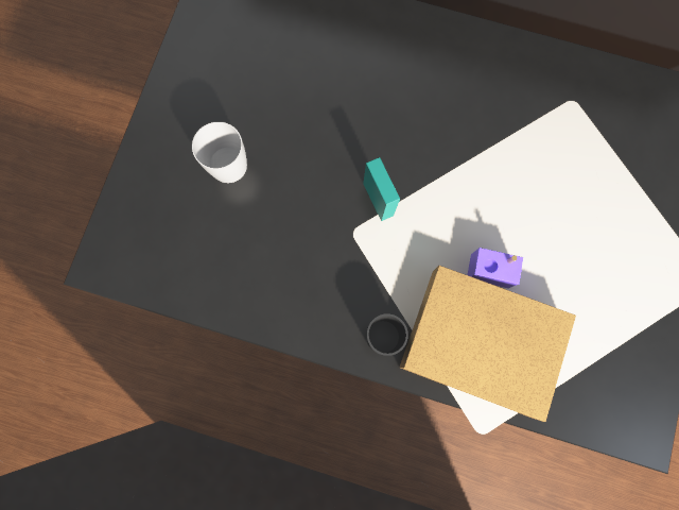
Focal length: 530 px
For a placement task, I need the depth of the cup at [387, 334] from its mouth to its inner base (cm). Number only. 7.2
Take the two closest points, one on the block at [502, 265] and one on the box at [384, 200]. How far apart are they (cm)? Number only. 13.1
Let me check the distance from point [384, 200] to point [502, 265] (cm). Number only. 19.4
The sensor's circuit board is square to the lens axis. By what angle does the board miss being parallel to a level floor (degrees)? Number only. 11
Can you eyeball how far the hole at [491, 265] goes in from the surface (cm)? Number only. 0.9
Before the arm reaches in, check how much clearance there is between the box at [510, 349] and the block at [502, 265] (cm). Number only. 0.6
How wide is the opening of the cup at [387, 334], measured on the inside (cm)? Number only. 5.0
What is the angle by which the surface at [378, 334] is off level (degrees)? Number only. 0
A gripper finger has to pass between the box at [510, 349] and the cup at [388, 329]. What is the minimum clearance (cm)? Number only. 1.0
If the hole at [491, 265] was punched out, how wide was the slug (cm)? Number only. 2.0
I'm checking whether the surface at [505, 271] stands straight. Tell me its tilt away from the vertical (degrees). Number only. 90
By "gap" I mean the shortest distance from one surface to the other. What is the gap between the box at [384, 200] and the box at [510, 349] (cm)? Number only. 10.3
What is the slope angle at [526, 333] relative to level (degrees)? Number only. 0
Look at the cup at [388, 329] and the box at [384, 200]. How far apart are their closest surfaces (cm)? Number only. 14.8
